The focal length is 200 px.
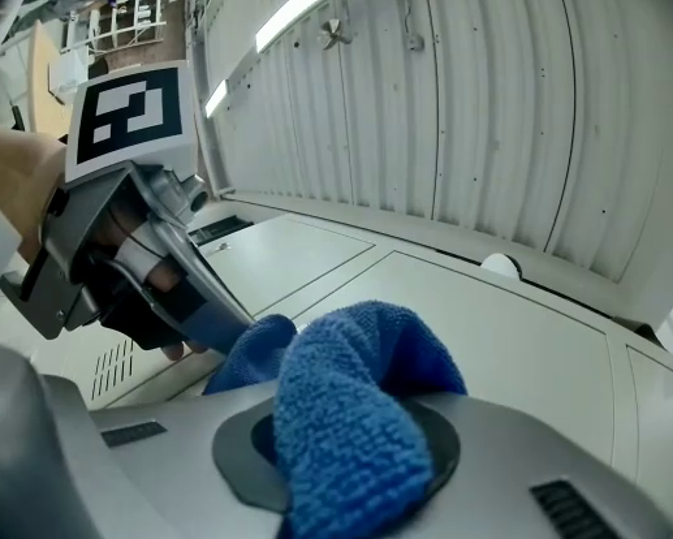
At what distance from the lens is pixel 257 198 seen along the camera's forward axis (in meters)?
2.96

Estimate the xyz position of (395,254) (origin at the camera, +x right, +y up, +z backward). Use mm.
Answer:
(76, 19, -247)

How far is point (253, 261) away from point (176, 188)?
7.27 inches

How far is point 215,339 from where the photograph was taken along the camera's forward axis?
10.0 centimetres

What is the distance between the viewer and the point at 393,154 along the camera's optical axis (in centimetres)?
125.0

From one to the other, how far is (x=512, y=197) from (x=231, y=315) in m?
1.33

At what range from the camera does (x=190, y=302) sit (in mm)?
88

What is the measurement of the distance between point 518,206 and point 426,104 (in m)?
0.81

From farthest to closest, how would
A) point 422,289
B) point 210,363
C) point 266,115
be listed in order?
point 266,115 > point 422,289 > point 210,363

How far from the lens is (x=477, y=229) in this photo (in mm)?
1068

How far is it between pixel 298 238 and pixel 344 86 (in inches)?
65.38

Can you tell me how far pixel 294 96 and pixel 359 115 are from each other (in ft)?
2.96

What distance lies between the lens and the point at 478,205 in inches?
39.06

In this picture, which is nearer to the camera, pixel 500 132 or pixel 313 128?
pixel 500 132

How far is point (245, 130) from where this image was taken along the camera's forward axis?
2.57m

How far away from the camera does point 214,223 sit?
3.67 meters

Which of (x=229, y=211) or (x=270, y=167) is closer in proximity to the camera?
(x=270, y=167)

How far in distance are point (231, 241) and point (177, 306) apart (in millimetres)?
318

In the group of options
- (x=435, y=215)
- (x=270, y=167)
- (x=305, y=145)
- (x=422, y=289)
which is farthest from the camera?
(x=270, y=167)

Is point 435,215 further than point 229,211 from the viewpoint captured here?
No

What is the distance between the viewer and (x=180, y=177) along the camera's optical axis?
0.332 ft

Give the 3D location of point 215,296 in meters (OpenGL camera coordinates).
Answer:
(-0.064, -0.014, -0.095)

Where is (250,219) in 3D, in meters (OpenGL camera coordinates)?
(-1.475, 0.858, -3.180)
